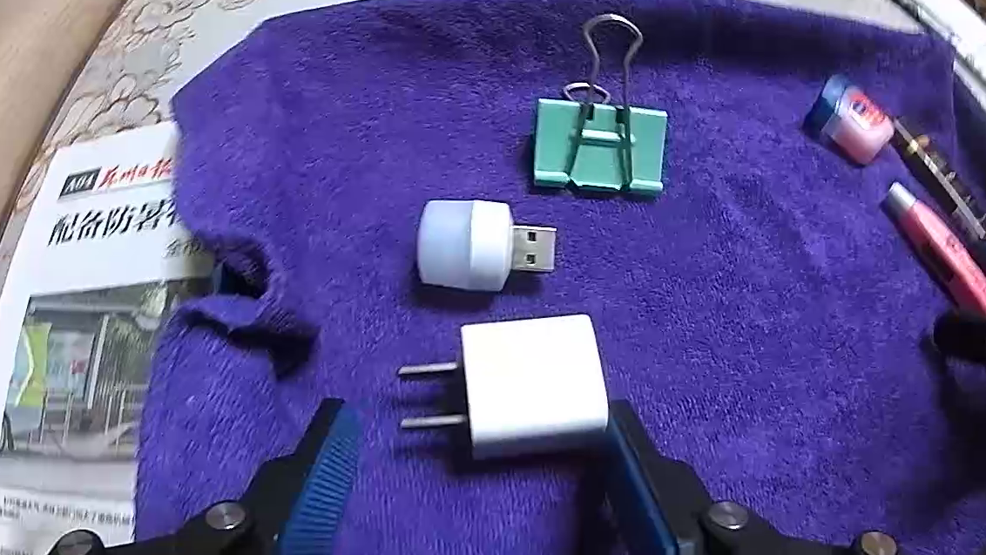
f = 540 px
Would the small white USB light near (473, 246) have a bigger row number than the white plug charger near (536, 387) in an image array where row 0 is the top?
No.

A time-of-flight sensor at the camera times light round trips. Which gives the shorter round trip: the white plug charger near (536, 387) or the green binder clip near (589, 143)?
The white plug charger.

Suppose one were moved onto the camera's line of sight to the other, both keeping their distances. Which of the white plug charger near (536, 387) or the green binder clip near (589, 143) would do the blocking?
The white plug charger.

